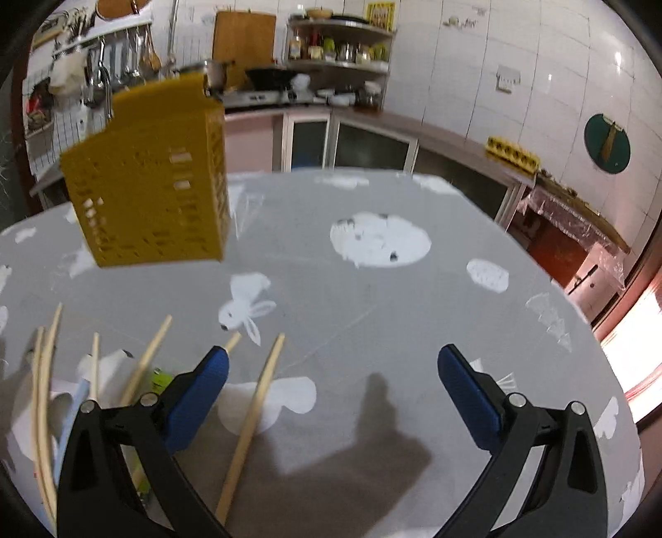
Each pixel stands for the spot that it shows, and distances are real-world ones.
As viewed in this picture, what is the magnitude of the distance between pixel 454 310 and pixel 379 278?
0.073 m

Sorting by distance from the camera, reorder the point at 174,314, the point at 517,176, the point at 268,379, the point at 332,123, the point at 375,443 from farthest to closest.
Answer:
the point at 332,123
the point at 517,176
the point at 174,314
the point at 268,379
the point at 375,443

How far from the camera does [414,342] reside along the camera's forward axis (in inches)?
6.85

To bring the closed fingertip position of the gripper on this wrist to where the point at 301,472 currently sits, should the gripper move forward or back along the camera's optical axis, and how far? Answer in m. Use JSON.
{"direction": "back", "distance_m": 0.027}

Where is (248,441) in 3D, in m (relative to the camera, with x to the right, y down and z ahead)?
(-0.045, 0.092, 0.110)

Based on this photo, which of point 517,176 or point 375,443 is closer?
point 375,443

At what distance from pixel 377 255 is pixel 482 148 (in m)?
1.251

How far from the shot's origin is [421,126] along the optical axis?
1.148 meters

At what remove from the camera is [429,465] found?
107mm

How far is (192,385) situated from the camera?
7.3 centimetres

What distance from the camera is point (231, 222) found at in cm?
25.7

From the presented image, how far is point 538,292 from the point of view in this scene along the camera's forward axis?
23.2 centimetres

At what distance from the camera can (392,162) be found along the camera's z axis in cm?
118.1

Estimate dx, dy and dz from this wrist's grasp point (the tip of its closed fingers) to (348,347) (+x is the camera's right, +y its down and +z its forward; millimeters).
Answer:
(10, 14, 37)

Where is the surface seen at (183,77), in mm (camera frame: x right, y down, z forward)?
(-144, -189, 160)

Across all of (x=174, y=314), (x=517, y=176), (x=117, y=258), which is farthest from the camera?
(x=517, y=176)

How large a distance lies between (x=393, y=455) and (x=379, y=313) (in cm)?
10.5

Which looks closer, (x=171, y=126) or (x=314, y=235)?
(x=171, y=126)

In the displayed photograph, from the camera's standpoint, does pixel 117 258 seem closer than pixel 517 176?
Yes

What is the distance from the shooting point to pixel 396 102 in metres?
1.491

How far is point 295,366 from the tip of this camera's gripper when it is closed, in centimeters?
4.0

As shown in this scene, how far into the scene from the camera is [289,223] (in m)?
0.264

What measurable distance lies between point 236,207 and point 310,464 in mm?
265

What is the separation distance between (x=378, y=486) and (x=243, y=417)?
8.5 centimetres

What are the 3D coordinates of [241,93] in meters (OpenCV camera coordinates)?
(-0.414, -0.819, 0.910)

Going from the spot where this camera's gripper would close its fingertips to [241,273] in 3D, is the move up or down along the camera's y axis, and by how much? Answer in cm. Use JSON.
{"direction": "up", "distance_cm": 3.5}

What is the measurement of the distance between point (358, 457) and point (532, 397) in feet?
0.482
